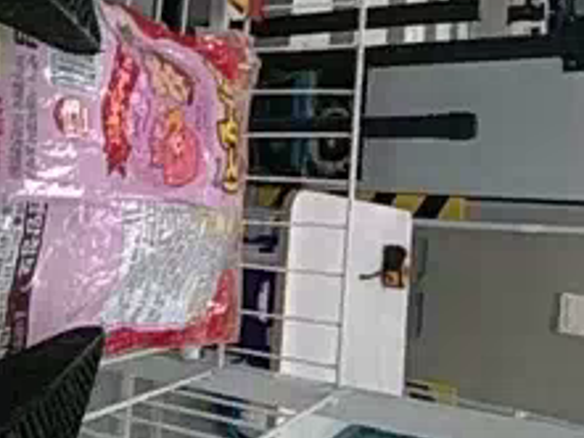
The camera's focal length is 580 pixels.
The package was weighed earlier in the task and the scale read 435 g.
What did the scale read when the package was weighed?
435 g
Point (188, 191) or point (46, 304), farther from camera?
Between point (188, 191) and point (46, 304), the one lying at greater depth is point (188, 191).
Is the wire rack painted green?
No, the wire rack is white.
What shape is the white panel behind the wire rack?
It is a rectangle with rounded corners.
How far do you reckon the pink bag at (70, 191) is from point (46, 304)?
The direct distance between the pink bag at (70, 191) and point (46, 304) works out to 0.040 meters.
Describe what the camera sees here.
A shiny pink package with red and yellow printing is on the left, between two black ridged gripper fingers. Behind it is a white wire rack, and past the rack there is a white panel with a small orange and black object on it. Black and yellow striped tape and grey surfaces are in the background.
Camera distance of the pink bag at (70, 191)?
By my estimate, the pink bag at (70, 191) is 0.204 meters from the camera.
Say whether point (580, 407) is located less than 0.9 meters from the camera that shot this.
No
